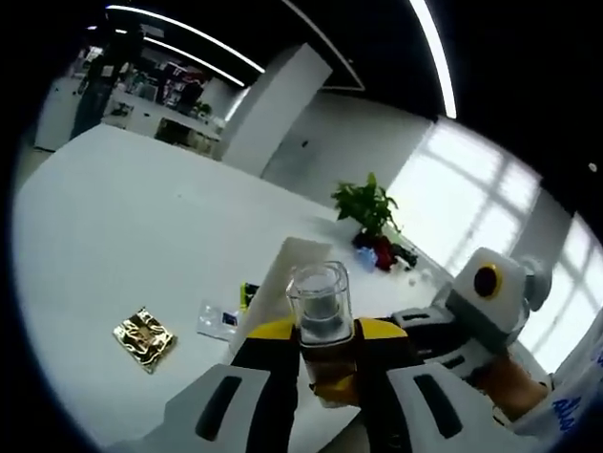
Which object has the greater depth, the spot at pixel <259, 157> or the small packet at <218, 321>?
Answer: The spot at pixel <259, 157>.
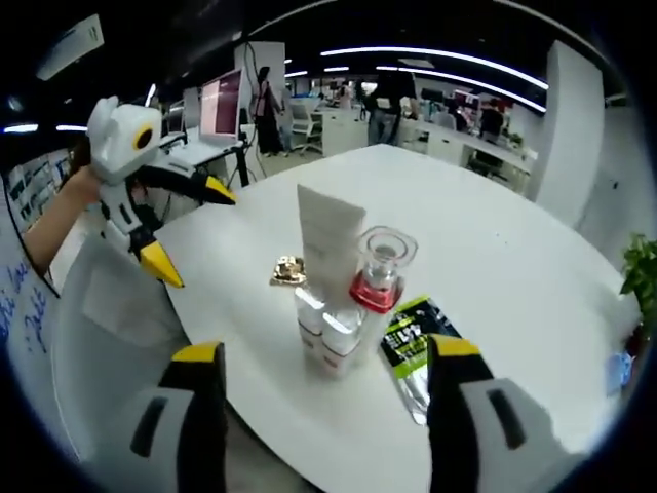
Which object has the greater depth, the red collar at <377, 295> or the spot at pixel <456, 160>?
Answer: The spot at pixel <456, 160>.
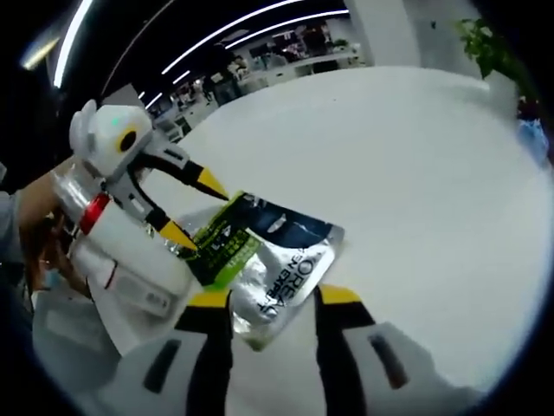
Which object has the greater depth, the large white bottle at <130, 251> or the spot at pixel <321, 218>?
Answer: The spot at pixel <321, 218>.
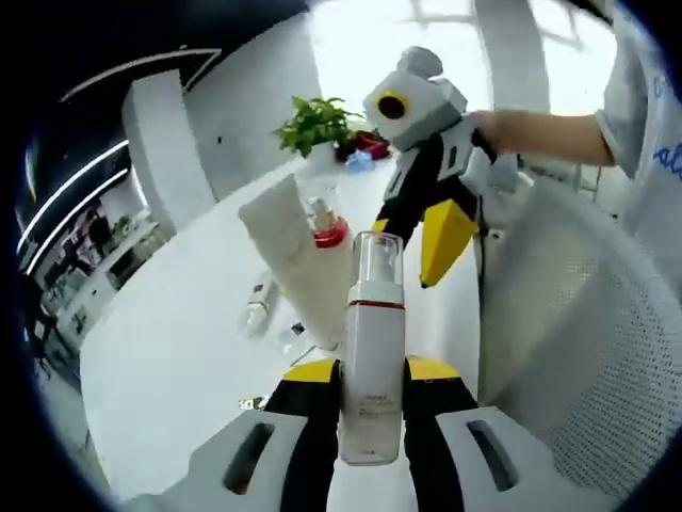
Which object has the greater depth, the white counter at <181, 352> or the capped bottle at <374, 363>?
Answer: The white counter.
